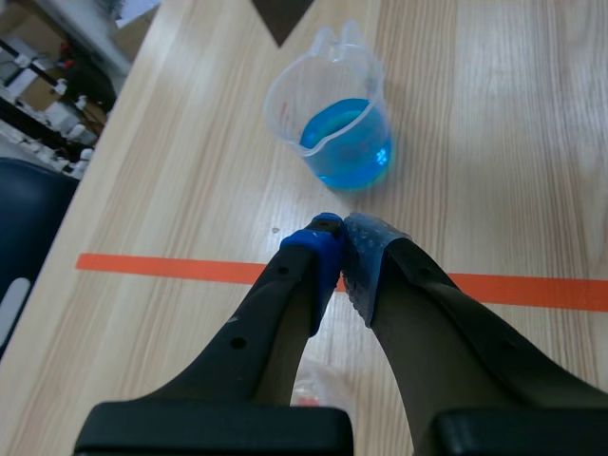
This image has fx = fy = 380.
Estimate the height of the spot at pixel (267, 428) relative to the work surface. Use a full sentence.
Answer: The spot at pixel (267, 428) is 231 millimetres above the work surface.
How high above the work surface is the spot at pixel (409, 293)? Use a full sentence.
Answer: The spot at pixel (409, 293) is 188 millimetres above the work surface.
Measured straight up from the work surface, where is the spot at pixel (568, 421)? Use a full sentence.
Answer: Relative to the work surface, the height of the spot at pixel (568, 421) is 218 millimetres.
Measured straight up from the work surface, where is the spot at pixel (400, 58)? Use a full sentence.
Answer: The spot at pixel (400, 58) is 0 millimetres above the work surface.
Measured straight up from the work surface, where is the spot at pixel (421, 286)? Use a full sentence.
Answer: The spot at pixel (421, 286) is 191 millimetres above the work surface.
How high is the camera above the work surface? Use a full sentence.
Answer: The camera is 275 millimetres above the work surface.
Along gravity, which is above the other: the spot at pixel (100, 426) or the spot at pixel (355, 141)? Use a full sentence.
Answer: The one that's higher is the spot at pixel (100, 426).
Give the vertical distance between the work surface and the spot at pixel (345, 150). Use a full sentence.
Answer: Measured up from the work surface, the spot at pixel (345, 150) is at 66 millimetres.
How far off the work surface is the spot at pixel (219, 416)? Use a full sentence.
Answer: The spot at pixel (219, 416) is 232 millimetres above the work surface.
